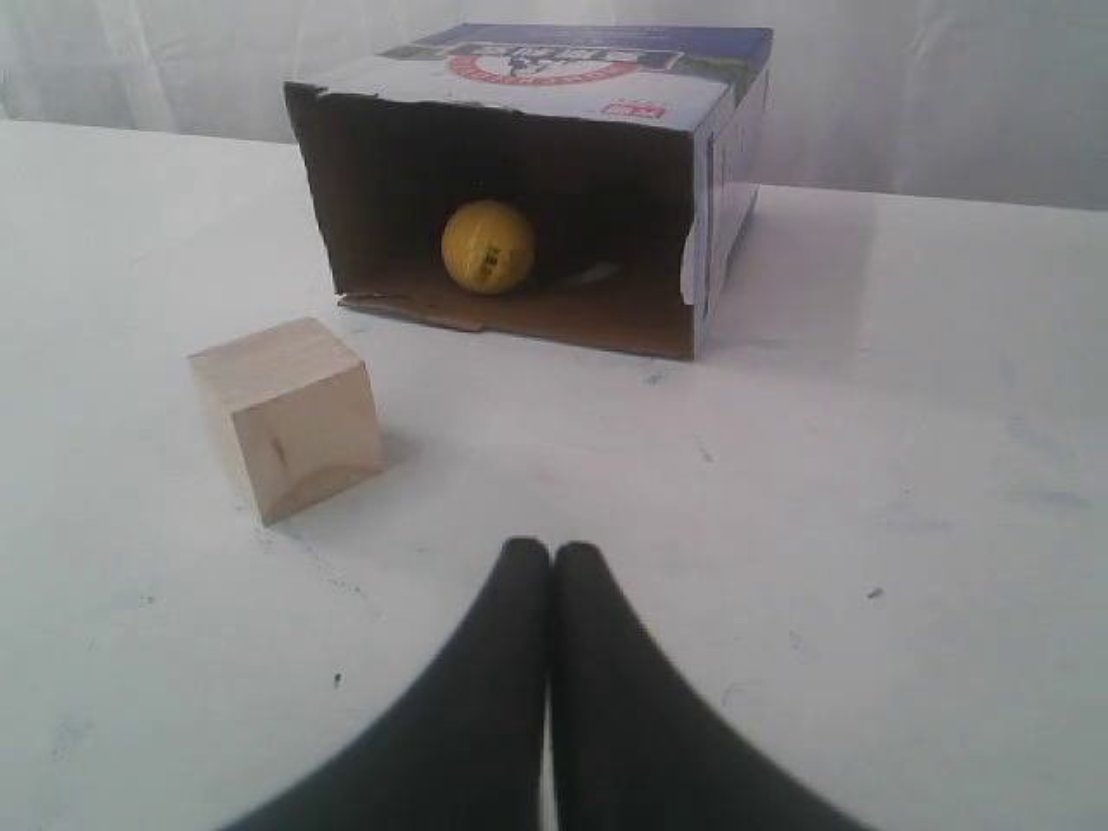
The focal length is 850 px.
Q1. check: width of the yellow tennis ball at (x=487, y=238) < 4 centimetres?
A1. no

Q2. Guess how far the yellow tennis ball at (x=487, y=238) is from the lens. Measure in centimeters.
A2. 52.8 centimetres

Q3. Distance of the light wooden cube at (x=286, y=399) from the lens in centimeters?
A3. 36.2 centimetres

Q4. What's the distance from my viewpoint to the cardboard box at (x=617, y=130) in centimeters?
A4. 42.4 centimetres

